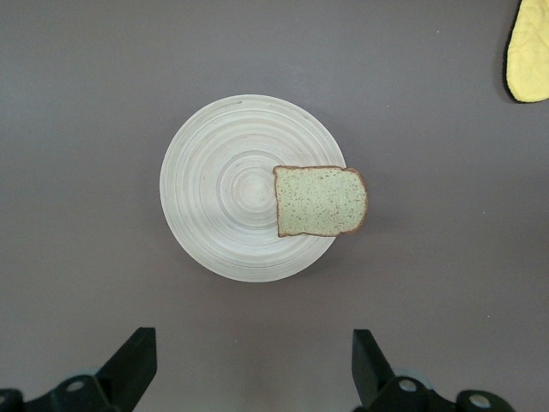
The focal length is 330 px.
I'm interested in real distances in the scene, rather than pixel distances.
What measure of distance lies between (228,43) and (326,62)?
15.6cm

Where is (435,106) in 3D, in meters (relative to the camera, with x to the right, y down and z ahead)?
(0.251, -0.163, 0.524)

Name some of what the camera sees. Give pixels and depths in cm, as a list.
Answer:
- bread (321, 201): 51.1 cm
- plate (222, 189): 55.1 cm

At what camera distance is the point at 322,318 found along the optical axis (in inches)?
23.69

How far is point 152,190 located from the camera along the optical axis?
0.569 meters

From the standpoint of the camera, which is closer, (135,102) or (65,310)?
(135,102)

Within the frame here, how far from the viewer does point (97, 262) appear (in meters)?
0.596

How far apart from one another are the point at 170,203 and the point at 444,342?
0.544 m

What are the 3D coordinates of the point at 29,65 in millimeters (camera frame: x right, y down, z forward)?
(-400, -233, 533)

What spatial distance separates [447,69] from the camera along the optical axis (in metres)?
0.512

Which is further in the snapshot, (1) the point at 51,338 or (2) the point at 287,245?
(1) the point at 51,338

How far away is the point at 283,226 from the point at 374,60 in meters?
0.295

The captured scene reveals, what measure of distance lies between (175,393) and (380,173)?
1.852 ft

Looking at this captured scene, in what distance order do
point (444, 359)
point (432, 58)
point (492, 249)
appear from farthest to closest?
point (444, 359), point (492, 249), point (432, 58)

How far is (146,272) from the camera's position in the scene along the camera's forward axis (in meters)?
0.598

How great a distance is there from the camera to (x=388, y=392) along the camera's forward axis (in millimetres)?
102

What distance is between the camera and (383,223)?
22.21 inches

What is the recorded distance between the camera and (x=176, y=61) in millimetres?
525
